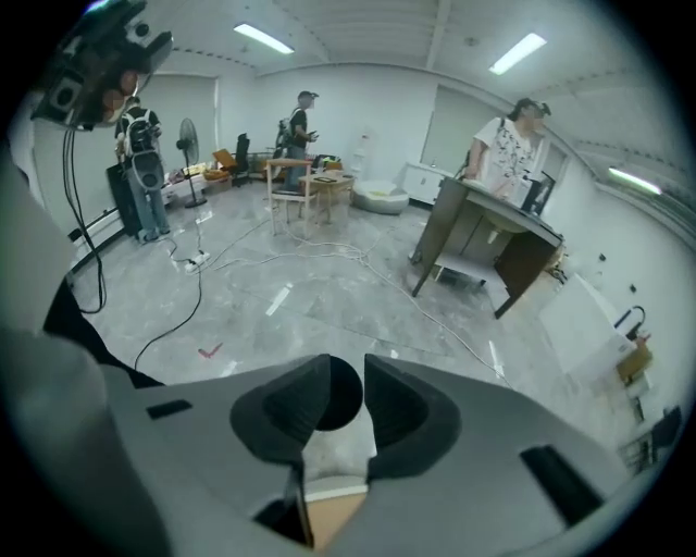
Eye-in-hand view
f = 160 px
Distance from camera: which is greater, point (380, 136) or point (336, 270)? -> point (380, 136)
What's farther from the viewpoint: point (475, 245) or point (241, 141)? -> point (241, 141)
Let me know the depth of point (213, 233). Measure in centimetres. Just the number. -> 139
